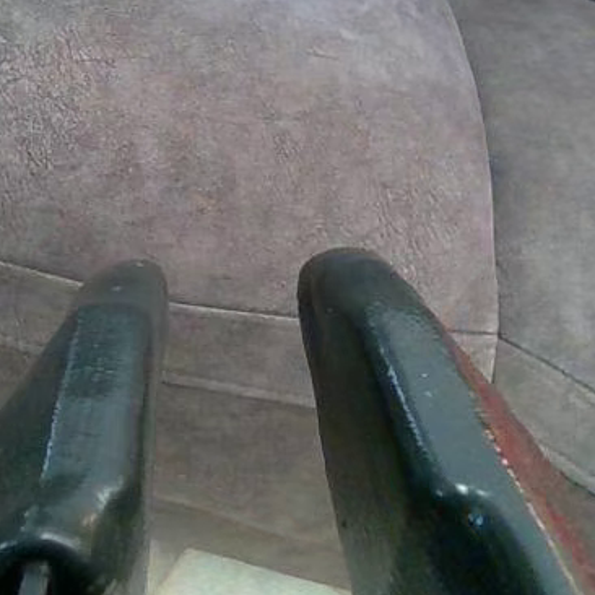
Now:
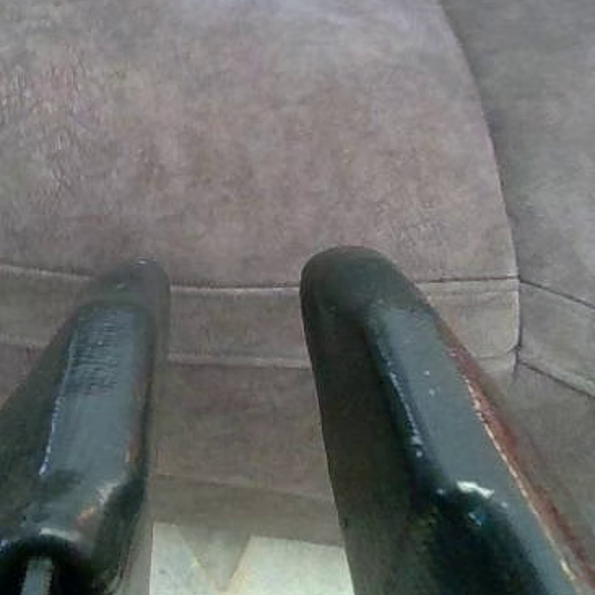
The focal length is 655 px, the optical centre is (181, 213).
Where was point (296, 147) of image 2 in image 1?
[285, 165]
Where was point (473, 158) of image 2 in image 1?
[470, 202]
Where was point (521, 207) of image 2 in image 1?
[511, 260]
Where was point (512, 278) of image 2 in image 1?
[491, 335]
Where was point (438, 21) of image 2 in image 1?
[455, 51]
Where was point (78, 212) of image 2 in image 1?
[41, 203]
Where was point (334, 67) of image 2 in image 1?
[338, 85]
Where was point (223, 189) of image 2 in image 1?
[200, 200]
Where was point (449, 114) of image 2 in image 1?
[451, 152]
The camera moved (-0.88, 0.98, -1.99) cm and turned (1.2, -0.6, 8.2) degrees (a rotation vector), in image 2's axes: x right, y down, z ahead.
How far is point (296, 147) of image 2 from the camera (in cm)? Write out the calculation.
Same point in image 1: (285, 165)
Lens distortion: small
With the camera's turn undone = (285, 165) rotated by (-1.2, 0.6, -8.2) degrees = (285, 164)
Shift in y = 164 − 147 = 17 px
Pixels from centre = 164 − 213 = -49 px
Depth = (focal length × move down − pixels from centre × move ahead) ÷ shift = (655 × 0.98 − (-49) × (-1.99)) ÷ 17 = (641.9 − 97.51) ÷ 17 = 544.39 ÷ 17 = 32.0 cm
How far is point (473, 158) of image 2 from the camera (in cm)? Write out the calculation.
Same point in image 1: (470, 202)
Lens distortion: small
With the camera's turn undone = (470, 202) rotated by (-1.2, 0.6, -8.2) degrees = (474, 174)
Shift in y = 174 − 158 = 16 px
Pixels from centre = 174 − 213 = -39 px
Depth = (focal length × move down − pixels from centre × move ahead) ÷ shift = (655 × 0.98 − (-39) × (-1.99)) ÷ 16 = (641.9 − 77.61) ÷ 16 = 564.29 ÷ 16 = 35.3 cm
